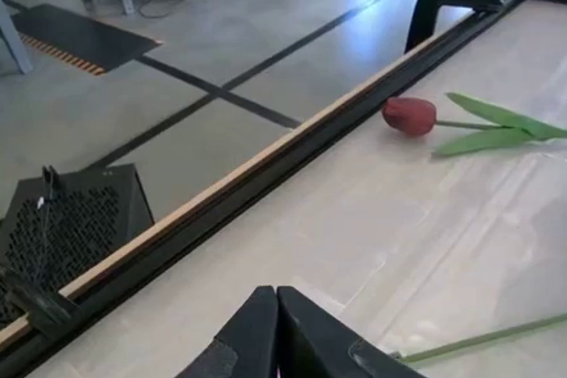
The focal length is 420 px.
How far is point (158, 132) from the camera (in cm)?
193.1
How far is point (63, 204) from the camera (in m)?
0.791
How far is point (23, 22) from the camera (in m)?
2.996
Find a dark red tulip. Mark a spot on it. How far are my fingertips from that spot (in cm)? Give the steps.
Where the fingertips would meet: pixel (275, 307), depth ≈ 11.0 cm
Dark red tulip: pixel (411, 117), depth ≈ 37.3 cm
Forward = object depth − fingertip depth = 37.3 − 11.0 = 26.3 cm
Right of the fingertips ≈ 14.7 cm
Down from the fingertips ≈ -12.5 cm
Distance = √(forward² + right² + down²) = √(26.3² + 14.7² + (-12.5)²) = 32.6 cm
